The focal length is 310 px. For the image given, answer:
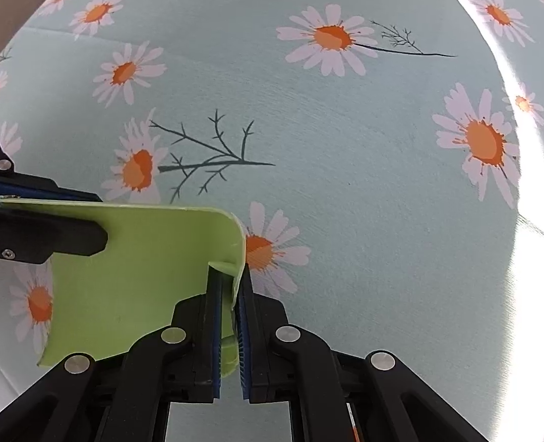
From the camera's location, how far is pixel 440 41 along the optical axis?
15.0 cm

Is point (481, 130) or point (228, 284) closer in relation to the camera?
point (228, 284)

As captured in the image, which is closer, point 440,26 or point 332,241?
point 332,241

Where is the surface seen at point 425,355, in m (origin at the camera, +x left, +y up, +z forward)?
(-0.069, -0.059, 0.116)

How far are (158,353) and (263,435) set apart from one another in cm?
8.0

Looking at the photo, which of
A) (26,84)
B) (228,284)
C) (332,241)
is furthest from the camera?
(26,84)

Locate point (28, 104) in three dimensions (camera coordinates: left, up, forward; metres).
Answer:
(0.188, 0.091, 0.175)

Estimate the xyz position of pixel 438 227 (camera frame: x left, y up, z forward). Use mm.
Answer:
(-76, -4, 127)

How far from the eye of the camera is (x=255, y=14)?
167 mm

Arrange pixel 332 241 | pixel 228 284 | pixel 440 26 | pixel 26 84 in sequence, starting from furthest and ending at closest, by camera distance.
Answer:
1. pixel 26 84
2. pixel 440 26
3. pixel 332 241
4. pixel 228 284

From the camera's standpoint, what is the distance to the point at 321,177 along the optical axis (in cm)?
13.8

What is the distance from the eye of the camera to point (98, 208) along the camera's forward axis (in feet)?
0.330

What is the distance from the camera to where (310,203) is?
136mm

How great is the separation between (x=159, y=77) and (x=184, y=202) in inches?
3.29

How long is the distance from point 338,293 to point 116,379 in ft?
0.297

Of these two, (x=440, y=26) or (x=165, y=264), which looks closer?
(x=165, y=264)

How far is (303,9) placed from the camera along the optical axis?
0.540 feet

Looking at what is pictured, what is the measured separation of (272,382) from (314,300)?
5.8cm

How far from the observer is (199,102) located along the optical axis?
154 millimetres

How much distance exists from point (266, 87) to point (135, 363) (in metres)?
0.140

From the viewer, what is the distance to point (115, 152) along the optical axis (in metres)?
0.153

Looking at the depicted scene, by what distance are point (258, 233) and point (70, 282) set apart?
0.092 meters

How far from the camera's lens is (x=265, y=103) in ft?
0.492
